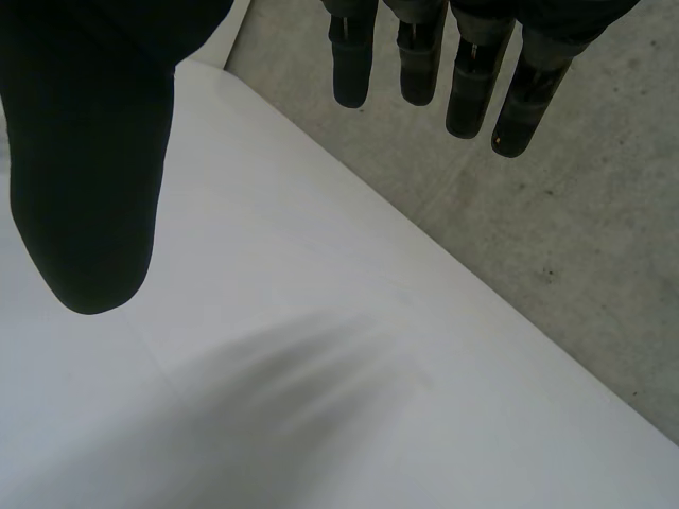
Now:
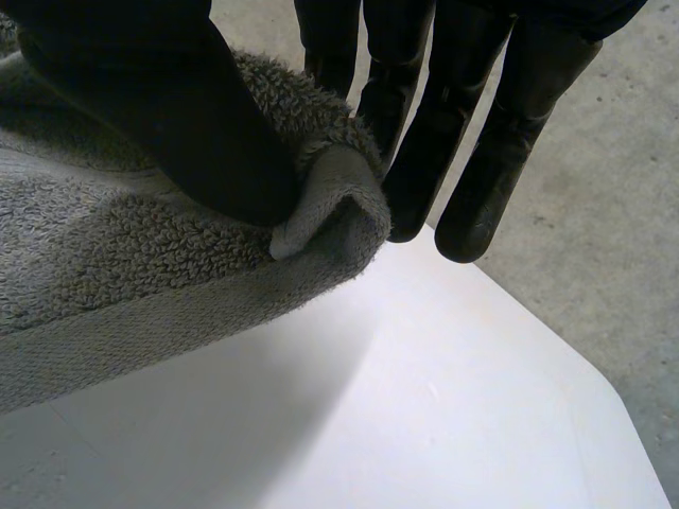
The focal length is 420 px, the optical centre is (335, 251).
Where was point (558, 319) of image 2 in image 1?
out of view
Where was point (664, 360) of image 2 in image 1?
out of view
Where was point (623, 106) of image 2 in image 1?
out of view
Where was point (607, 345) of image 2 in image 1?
out of view
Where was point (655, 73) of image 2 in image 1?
out of view
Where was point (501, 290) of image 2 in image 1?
[657, 432]
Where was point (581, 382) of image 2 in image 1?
out of view
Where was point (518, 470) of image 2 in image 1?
out of view
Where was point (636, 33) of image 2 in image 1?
out of view
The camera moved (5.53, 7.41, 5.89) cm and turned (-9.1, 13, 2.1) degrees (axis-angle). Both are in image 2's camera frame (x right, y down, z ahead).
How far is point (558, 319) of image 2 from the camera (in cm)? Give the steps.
In image 1: out of view, so can't triangulate
Depth ≈ 59.9 cm
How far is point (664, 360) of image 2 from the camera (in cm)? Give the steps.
In image 1: out of view, so can't triangulate
Depth ≈ 56.4 cm
